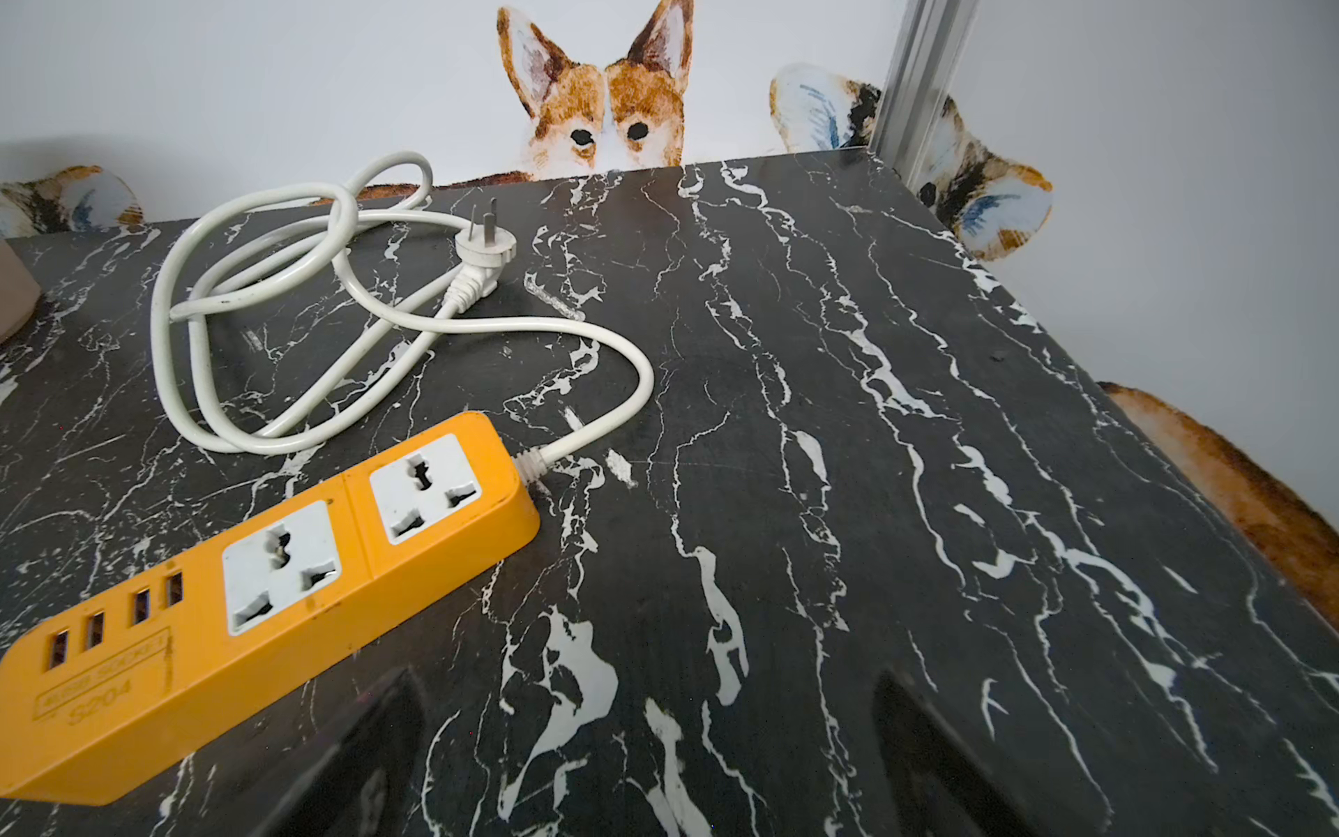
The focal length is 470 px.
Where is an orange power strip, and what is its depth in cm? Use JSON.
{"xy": [132, 678], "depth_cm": 13.8}
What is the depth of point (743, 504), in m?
0.199
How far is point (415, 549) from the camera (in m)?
0.158
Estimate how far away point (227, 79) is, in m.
0.346
